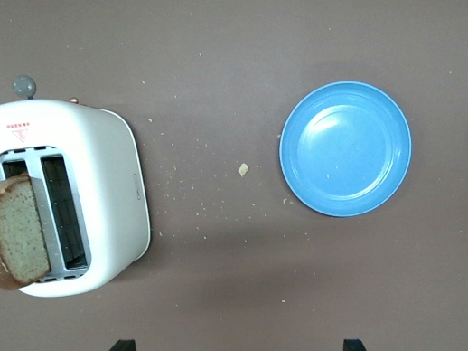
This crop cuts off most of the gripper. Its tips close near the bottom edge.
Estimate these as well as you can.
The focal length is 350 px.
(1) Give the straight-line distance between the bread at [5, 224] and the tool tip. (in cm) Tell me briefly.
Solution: Approximately 29.6 centimetres.
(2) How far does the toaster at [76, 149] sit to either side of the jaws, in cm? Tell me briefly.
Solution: 19.2 centimetres left.
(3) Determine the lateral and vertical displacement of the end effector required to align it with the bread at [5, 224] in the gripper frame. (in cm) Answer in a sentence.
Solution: Move the gripper 23.8 centimetres left and 3.7 centimetres up.
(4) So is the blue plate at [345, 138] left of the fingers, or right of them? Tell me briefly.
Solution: Right, judging by the image.
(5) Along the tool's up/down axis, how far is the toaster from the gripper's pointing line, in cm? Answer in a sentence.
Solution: Shift 11.3 centimetres up to line up.
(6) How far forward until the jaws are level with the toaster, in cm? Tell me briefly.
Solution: Looks like 22.1 centimetres.
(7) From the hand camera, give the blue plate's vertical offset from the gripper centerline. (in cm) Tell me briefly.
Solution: 14.4 centimetres up relative to the gripper axis.
